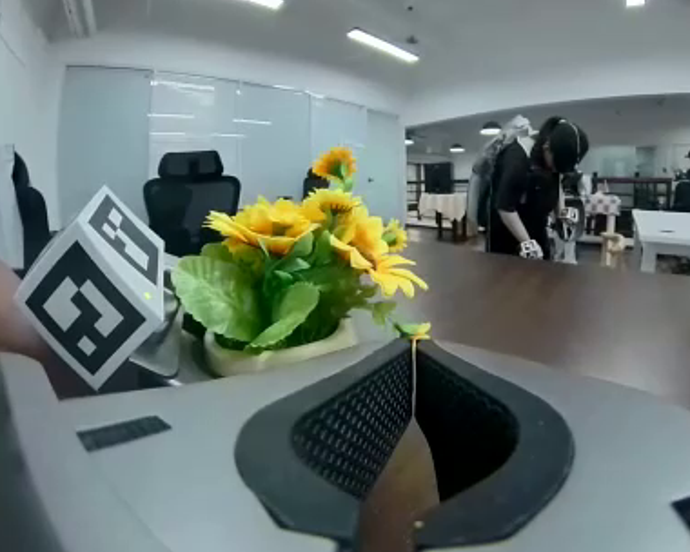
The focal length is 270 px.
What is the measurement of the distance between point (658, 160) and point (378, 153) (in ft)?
17.235

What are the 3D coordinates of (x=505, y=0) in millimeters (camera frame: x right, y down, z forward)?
(2055, -3825, 2136)

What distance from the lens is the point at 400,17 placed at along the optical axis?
2.953 m

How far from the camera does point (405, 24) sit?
3068mm

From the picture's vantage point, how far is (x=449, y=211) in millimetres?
3637

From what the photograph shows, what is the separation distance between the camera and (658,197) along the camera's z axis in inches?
92.35

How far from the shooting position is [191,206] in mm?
1471

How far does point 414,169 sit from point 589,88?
3978mm

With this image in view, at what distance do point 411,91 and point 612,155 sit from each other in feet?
13.867

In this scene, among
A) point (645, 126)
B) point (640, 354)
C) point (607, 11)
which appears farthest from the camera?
point (645, 126)

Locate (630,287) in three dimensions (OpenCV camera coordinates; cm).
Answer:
(47.8, 5.6, 32.1)

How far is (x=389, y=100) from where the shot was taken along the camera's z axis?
4583 mm

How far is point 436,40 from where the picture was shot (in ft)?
11.500

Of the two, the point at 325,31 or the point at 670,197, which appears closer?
the point at 670,197

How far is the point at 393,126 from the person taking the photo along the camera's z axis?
189.67 inches

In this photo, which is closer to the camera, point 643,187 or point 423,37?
point 643,187

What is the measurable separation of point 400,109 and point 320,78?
6.177ft

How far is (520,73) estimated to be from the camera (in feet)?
9.477

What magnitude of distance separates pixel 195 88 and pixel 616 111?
6601 millimetres

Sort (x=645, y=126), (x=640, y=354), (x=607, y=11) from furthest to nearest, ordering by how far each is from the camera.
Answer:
(x=645, y=126), (x=607, y=11), (x=640, y=354)

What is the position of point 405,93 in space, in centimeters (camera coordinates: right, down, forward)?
(109.7, -372.3, 472.3)

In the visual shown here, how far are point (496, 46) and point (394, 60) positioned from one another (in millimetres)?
2104

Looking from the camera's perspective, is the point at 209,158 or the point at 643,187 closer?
the point at 209,158
